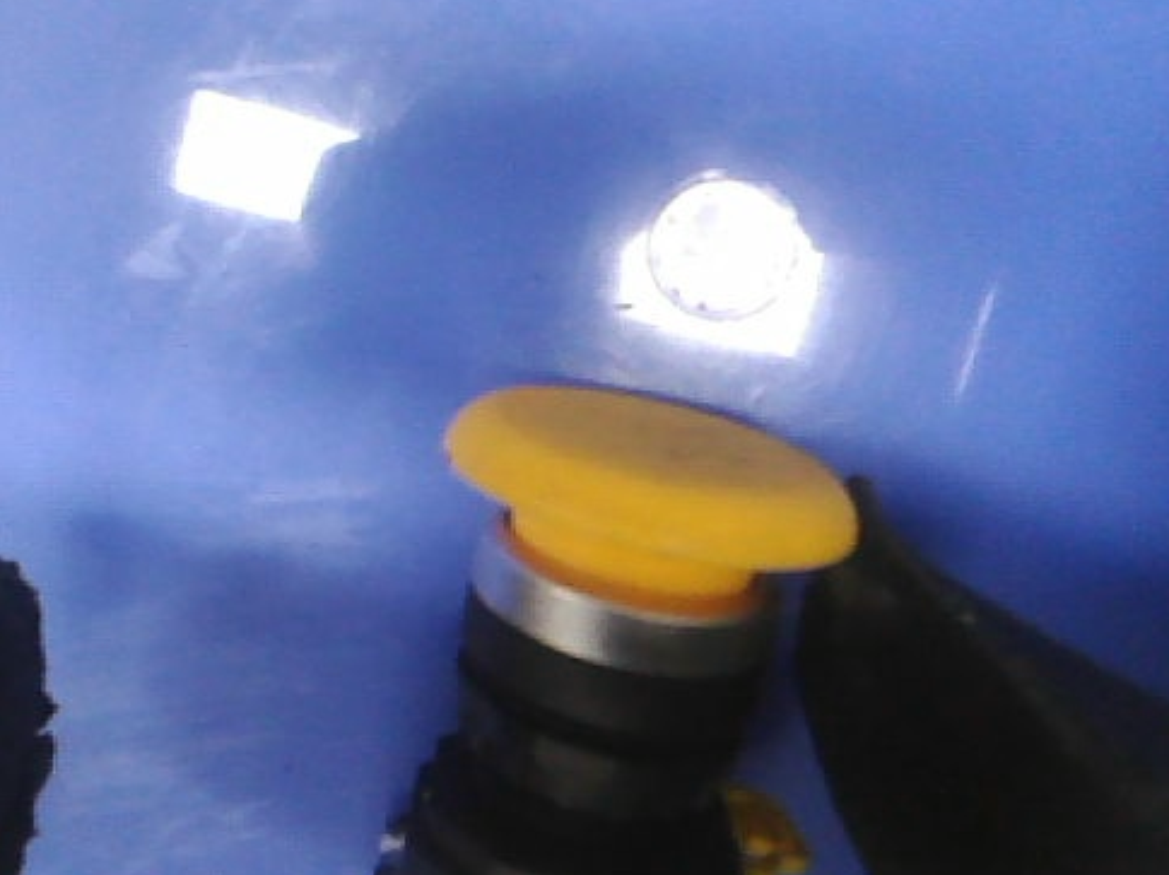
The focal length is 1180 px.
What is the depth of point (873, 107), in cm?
11.8
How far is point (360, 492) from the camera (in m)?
0.128
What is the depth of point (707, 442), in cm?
11.2
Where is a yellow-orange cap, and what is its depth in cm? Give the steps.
Position in the image: (647, 502)
Edges: (449, 453), (847, 552)
Apparent size = √((847 − 449)² + (552 − 453)²) = 410 px
Actual size ≈ 3.5 cm
Depth = focal length × actual size / apparent size = 1180 × 3.5 / 410 = 10.1 cm
